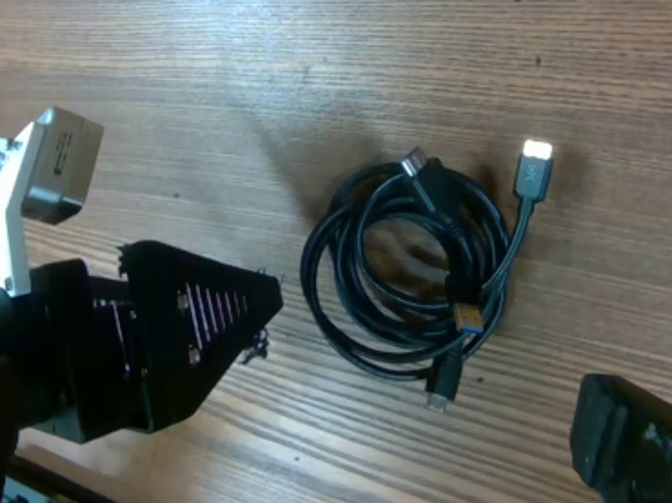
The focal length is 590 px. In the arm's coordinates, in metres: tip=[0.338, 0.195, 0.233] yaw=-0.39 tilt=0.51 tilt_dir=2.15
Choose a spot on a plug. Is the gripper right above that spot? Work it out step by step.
Plug: pixel (534, 166)
Where the gripper would land: (500, 192)
Gap right in the image ≈ 0.018 m
Gap up in the image ≈ 0.018 m
Image right, in the arm's axes = (cos(yaw), sin(yaw)) = (cos(-0.39), sin(-0.39)) = (0.925, -0.380)
Image up, in the arm's axes = (-sin(yaw), cos(yaw)) = (0.380, 0.925)
Move = gap right · image right + gap up · image up = 0.018 · (0.925, -0.380) + 0.018 · (0.380, 0.925) = (0.023, 0.010) m
New position = tip + move = (0.338, 0.195) + (0.023, 0.010) = (0.361, 0.205) m
Length of the move = √(0.023² + 0.010²) = 0.025 m
Lined up (within 0.02 m)? 0.025 ≥ 0.02, so no
